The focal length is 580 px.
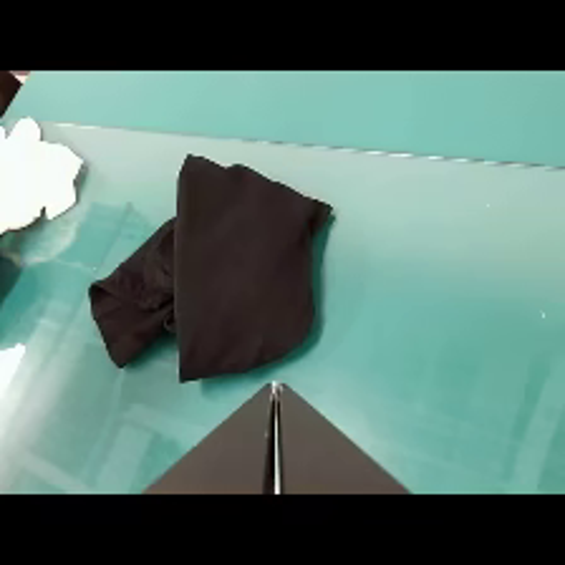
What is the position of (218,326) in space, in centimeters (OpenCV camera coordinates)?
(-2.6, 1.2, 55.8)

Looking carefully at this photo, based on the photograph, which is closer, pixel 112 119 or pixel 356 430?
pixel 356 430

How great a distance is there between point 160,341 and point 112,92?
0.441 meters

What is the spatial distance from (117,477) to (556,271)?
0.448m

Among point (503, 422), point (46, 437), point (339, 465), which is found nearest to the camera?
point (339, 465)

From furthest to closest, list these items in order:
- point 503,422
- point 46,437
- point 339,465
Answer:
point 46,437 > point 503,422 > point 339,465

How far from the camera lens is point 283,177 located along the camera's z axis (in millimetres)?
660

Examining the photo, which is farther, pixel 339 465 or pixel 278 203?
pixel 278 203

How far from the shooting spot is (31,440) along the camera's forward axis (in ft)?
2.090

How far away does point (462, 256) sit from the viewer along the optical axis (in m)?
0.534

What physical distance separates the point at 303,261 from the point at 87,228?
0.320 metres

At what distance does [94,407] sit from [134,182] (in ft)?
0.993

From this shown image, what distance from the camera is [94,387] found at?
63.6 cm

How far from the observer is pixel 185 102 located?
78.5cm

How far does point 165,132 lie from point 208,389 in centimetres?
38.1

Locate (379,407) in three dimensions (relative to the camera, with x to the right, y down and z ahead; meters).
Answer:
(0.117, 0.081, 0.503)

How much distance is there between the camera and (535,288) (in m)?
0.496

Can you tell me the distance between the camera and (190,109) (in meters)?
0.774

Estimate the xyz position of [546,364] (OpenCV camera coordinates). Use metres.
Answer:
(0.242, 0.041, 0.467)

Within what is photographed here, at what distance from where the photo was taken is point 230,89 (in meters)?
0.760

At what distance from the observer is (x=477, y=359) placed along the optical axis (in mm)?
488

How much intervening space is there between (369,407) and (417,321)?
90 mm
